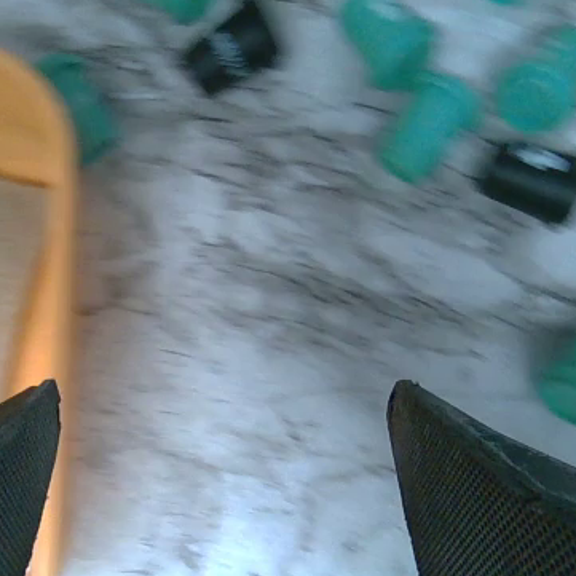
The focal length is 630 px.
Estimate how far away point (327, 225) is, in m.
0.29
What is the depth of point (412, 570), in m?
0.27
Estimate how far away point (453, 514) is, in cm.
10.5
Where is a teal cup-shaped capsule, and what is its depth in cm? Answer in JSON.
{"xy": [394, 42], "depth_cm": 27.0}
